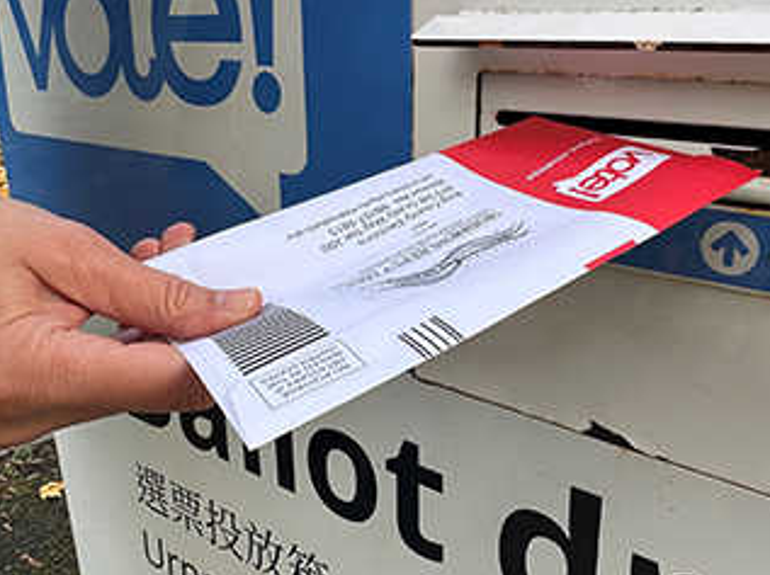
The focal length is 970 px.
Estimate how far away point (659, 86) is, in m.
0.402
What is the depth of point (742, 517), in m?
0.431
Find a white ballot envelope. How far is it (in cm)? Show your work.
Pixel: (423, 260)
Opposite edges: (190, 357), (749, 168)
Apparent size = √((749 − 190)² + (357 − 168)²) = 590 px
Physical size ≈ 22.6 cm
Depth = focal length × physical size ÷ apparent size = 970 × 22.6 ÷ 590 = 37.2 cm
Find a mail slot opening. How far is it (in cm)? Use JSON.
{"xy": [710, 127], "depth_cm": 39.4}
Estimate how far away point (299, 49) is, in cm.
52.9
